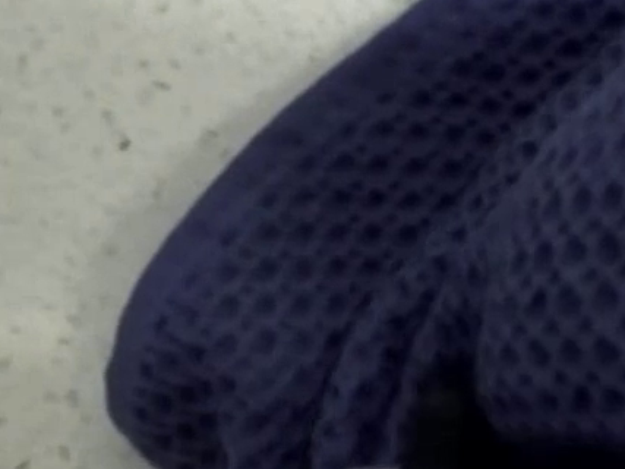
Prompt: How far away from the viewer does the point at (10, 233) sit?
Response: 19.6 centimeters

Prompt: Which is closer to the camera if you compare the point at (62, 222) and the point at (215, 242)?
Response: the point at (215, 242)

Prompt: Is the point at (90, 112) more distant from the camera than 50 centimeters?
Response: no

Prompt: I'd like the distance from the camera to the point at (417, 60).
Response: 15.6 centimeters

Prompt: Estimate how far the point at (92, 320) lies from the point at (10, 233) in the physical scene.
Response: 1.9 centimeters

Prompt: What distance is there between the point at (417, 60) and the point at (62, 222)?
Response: 7.1 centimeters

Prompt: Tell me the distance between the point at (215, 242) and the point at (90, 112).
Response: 3.8 centimeters

